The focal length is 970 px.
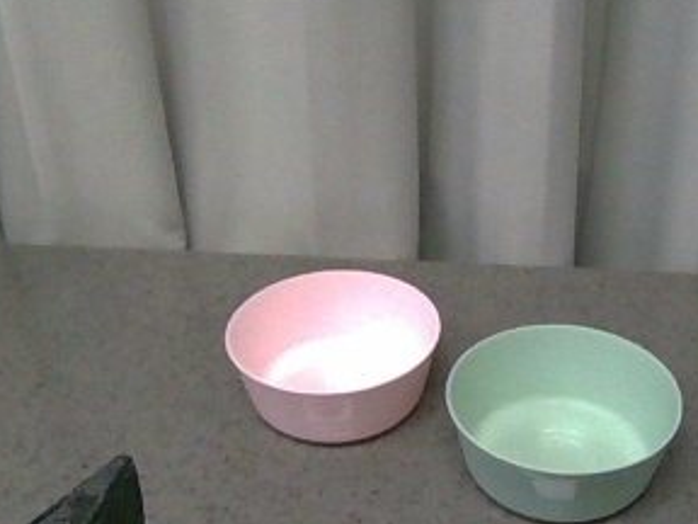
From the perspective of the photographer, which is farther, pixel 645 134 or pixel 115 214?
pixel 115 214

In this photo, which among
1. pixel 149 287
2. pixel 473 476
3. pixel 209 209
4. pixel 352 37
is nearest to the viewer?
pixel 473 476

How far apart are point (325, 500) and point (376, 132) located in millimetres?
265

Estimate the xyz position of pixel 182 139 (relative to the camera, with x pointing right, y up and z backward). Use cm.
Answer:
(-11.6, 8.7, -70.0)

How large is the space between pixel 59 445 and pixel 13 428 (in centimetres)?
3.4

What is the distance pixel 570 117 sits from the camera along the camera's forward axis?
2.064ft

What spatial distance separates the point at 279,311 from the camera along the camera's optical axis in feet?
1.925

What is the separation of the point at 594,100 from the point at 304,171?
0.676ft

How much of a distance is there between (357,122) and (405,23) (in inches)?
2.85

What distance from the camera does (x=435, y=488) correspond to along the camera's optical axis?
49.1 centimetres

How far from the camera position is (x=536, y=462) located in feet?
1.645

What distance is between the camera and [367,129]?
649 millimetres

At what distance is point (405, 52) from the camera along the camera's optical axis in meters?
0.631

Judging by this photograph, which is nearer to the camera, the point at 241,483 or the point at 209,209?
the point at 241,483

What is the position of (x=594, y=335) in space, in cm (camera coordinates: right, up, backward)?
(13.6, -4.1, -52.2)

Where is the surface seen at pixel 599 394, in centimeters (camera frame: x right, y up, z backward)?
(13.8, -7.3, -52.0)

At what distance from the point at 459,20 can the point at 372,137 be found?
0.314 feet

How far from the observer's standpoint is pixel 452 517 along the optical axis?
47.3 cm

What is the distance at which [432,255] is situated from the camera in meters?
0.726

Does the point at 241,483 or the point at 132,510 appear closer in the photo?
the point at 132,510

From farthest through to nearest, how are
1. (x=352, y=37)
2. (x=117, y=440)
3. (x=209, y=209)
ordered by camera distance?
(x=209, y=209) > (x=352, y=37) > (x=117, y=440)

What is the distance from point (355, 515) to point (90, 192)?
13.63 inches

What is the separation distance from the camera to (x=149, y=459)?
52.5 centimetres
